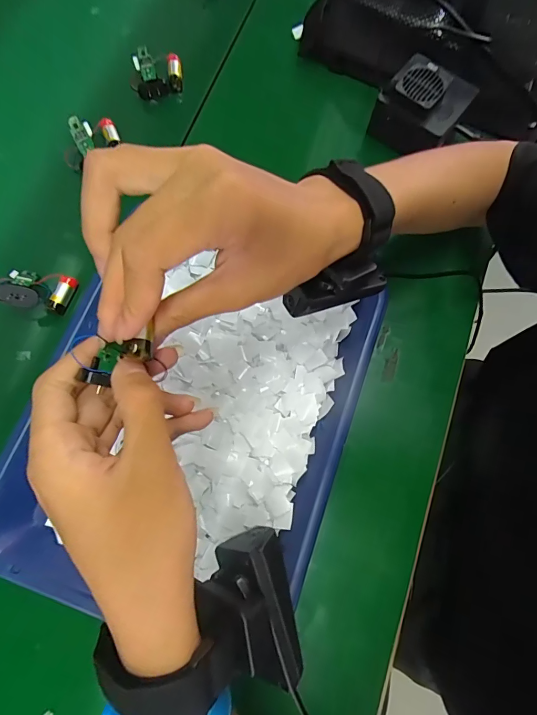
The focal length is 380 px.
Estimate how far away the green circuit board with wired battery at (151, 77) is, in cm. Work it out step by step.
Endpoints: (145, 46), (145, 101)
True size ≈ 6.1 cm
Apparent size = 101 - 46 = 55 px
Depth = focal length × true size / apparent size = 380 × 6.1 / 55 = 42.1 cm
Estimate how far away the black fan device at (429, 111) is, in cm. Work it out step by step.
Endpoints: (443, 68), (392, 149)
True size ≈ 9.8 cm
Apparent size = √((443 - 392)² + (149 - 68)²) = 96 px
Depth = focal length × true size / apparent size = 380 × 9.8 / 96 = 38.8 cm
